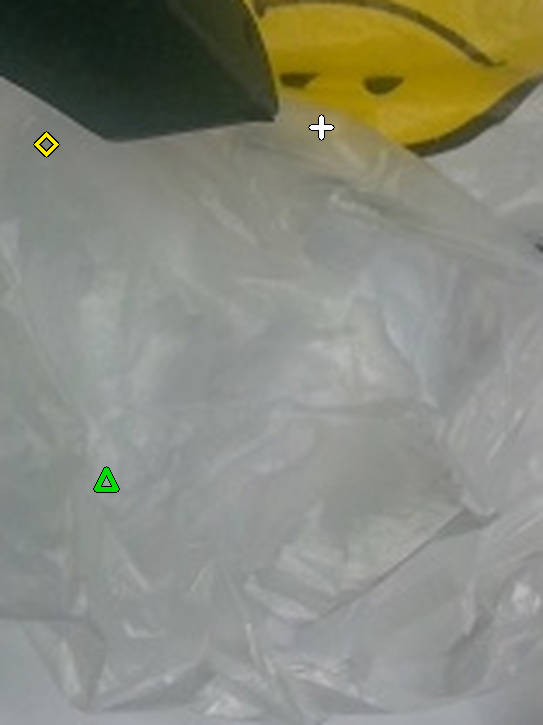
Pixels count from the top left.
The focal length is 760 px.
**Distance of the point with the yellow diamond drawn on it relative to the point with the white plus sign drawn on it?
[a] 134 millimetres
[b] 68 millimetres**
b

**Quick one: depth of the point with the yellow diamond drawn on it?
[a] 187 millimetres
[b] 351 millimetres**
a

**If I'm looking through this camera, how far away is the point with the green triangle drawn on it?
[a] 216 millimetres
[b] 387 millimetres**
a

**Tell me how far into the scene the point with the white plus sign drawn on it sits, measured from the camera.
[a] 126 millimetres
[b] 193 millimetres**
b

